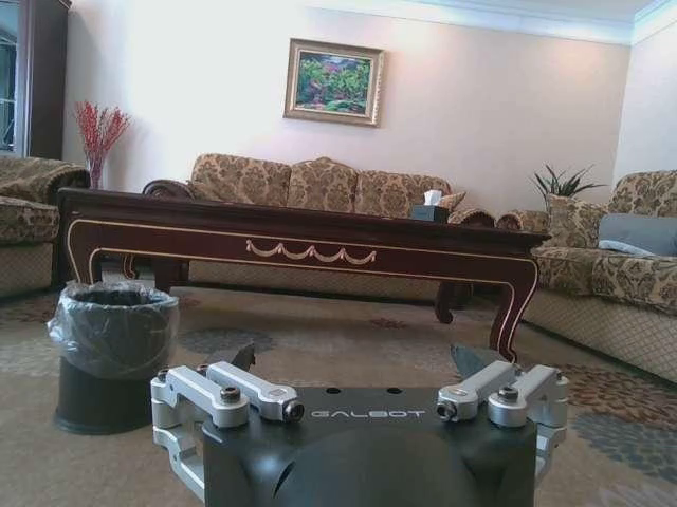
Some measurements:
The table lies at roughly one hundred forty-five centimetres from the camera.
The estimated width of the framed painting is eighty centimetres.
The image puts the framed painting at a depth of three hundred forty-eight centimetres.
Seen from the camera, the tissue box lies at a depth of one hundred seventy-nine centimetres.
